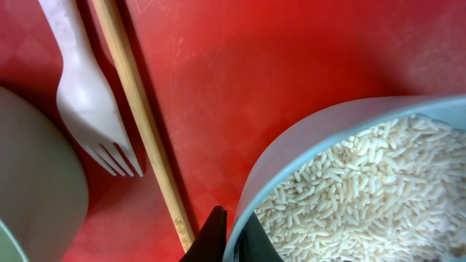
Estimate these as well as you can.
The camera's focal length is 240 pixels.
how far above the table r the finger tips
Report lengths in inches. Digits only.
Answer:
0.7
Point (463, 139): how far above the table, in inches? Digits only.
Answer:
0.0
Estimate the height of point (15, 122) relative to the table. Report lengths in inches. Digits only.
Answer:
0.7
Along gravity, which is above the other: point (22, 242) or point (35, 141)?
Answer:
point (22, 242)
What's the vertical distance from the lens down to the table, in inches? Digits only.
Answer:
3.5
